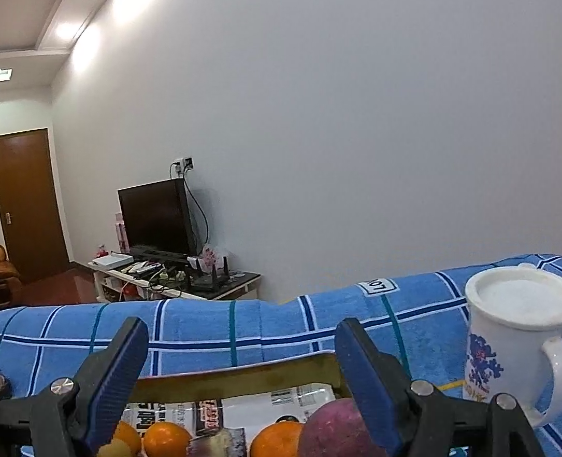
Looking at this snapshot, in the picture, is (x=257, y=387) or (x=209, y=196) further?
(x=209, y=196)

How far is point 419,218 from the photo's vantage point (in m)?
1.082

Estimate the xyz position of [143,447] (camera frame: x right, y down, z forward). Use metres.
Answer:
(-0.099, 0.168, 0.183)

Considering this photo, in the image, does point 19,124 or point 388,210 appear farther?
point 19,124

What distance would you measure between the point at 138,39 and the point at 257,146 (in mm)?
1427

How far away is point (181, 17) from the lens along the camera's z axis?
5.146 feet

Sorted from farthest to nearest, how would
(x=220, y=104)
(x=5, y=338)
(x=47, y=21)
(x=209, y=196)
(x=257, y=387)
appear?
(x=47, y=21), (x=209, y=196), (x=220, y=104), (x=5, y=338), (x=257, y=387)

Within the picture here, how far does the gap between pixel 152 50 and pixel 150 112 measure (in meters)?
0.451

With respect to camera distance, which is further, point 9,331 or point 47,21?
point 47,21

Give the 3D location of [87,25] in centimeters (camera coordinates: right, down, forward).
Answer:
(-194.1, -219.7, 238.7)

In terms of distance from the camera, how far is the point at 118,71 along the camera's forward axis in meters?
2.109

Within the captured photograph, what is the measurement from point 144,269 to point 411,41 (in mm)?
1862

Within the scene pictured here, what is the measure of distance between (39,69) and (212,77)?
10.571ft

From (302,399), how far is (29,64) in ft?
14.386

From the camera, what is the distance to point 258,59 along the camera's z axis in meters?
1.340

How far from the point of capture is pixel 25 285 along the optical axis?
313.4 cm

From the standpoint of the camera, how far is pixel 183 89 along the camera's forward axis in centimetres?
169.1

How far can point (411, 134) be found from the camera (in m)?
1.029

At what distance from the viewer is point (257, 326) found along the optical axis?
0.963ft

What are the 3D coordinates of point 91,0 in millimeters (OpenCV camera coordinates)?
(-1676, -2187, 2015)

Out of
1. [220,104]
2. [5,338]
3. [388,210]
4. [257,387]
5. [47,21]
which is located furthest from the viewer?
[47,21]

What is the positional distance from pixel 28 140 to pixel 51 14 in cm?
199.9

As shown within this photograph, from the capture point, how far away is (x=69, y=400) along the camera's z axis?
6.0 centimetres
